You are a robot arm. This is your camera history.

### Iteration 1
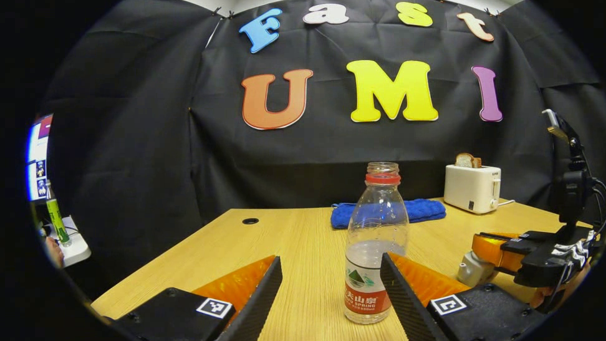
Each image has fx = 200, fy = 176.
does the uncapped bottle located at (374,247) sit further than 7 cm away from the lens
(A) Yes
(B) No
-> (A) Yes
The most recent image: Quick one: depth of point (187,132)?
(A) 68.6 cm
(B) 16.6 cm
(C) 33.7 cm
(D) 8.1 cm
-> (A) 68.6 cm
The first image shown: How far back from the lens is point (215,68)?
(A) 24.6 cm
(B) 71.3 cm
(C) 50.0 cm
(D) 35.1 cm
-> (B) 71.3 cm

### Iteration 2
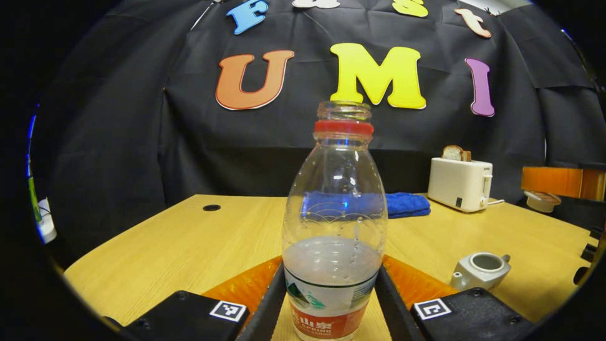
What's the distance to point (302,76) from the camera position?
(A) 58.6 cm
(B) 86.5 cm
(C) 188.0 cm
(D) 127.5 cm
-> (A) 58.6 cm
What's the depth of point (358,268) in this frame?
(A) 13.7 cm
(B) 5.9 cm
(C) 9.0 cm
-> (C) 9.0 cm
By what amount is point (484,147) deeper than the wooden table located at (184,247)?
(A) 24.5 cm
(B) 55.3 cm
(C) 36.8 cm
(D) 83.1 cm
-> (A) 24.5 cm
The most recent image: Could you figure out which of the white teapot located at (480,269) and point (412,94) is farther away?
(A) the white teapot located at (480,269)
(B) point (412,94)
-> (B) point (412,94)
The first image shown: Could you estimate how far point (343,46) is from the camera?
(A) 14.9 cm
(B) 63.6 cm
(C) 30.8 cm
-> (B) 63.6 cm
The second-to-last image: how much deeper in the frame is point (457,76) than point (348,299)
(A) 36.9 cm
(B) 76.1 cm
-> (A) 36.9 cm
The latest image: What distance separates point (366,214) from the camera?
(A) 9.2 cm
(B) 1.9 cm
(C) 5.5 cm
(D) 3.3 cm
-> (A) 9.2 cm
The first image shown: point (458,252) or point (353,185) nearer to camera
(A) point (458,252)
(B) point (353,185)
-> (A) point (458,252)
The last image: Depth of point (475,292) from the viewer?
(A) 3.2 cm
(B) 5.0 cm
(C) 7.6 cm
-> (B) 5.0 cm
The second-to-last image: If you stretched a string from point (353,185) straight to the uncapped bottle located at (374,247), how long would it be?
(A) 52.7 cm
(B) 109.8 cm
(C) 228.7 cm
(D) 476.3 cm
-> (A) 52.7 cm
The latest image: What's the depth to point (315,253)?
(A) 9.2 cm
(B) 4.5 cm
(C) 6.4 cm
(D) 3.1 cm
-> (A) 9.2 cm
